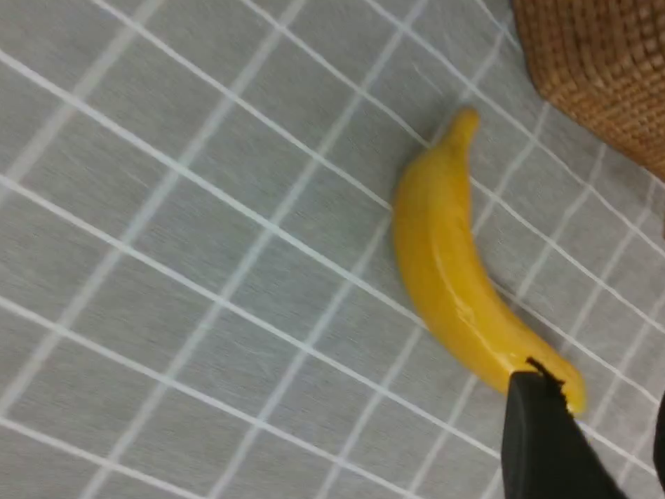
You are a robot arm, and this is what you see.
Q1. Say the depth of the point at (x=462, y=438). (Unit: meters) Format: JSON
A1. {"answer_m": 0.33}

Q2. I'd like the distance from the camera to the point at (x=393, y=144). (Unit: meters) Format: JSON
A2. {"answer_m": 0.30}

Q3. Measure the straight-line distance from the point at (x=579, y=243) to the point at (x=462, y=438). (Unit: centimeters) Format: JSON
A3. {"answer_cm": 13}

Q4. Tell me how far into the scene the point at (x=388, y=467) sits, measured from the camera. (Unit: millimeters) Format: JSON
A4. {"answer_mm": 310}

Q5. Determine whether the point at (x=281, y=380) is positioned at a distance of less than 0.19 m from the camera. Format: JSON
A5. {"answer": false}

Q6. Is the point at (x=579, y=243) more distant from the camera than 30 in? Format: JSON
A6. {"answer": false}

